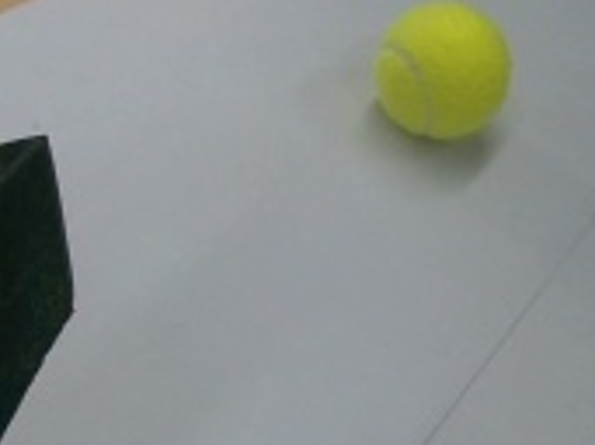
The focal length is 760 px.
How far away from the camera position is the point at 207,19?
42.5 cm

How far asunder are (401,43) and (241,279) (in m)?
0.134

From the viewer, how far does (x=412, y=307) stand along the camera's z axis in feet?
1.047

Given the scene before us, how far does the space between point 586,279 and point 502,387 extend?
0.079 meters

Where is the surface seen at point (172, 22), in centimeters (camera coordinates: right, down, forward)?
(-6.7, -10.9, 41.8)

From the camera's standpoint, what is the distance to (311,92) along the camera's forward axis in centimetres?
39.9

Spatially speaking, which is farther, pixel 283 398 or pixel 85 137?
pixel 85 137

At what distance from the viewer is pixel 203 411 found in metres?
0.275

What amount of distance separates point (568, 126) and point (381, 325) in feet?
0.602

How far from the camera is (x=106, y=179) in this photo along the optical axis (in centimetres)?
33.9

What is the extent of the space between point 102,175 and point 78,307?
70 millimetres

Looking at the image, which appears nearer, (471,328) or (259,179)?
(471,328)

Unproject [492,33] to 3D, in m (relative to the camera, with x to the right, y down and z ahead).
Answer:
(0.092, -0.089, 0.352)

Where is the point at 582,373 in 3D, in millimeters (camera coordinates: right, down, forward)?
(121, 64, 310)

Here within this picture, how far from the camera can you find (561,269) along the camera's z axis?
0.347 m

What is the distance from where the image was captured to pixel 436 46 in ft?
1.129

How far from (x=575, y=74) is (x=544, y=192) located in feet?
0.365

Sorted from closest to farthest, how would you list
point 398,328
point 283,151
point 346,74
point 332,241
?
point 398,328
point 332,241
point 283,151
point 346,74

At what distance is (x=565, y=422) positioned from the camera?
294 mm

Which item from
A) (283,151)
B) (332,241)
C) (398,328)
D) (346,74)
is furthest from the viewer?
(346,74)

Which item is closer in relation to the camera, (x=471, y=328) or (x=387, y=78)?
(x=471, y=328)

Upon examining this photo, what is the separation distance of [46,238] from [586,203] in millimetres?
335

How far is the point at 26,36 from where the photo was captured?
1.287 ft
